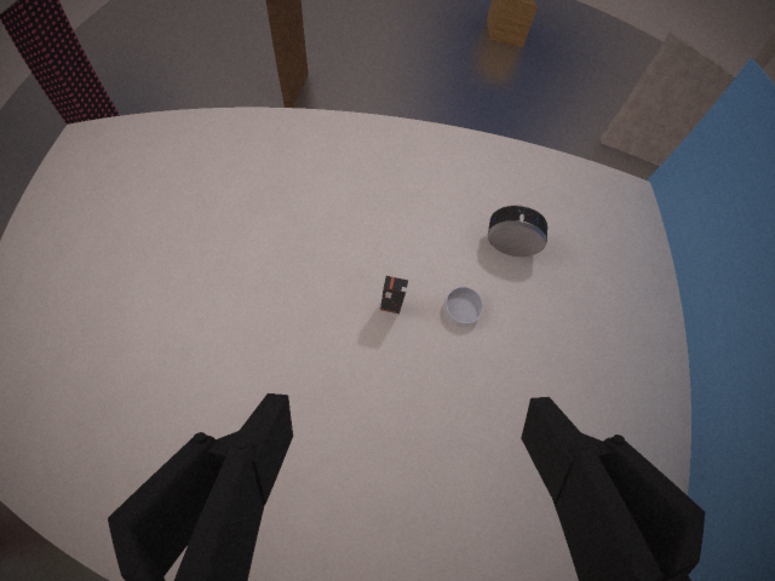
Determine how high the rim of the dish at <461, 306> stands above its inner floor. 1.7cm.
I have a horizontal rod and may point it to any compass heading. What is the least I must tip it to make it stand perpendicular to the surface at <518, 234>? 0°.
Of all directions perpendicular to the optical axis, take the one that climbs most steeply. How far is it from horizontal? 22°.
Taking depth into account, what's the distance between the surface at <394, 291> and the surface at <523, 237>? 20.1cm.
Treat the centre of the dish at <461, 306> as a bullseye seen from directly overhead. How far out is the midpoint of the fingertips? 18.5cm.
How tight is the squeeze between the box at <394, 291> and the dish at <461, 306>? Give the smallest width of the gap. 5.6cm.
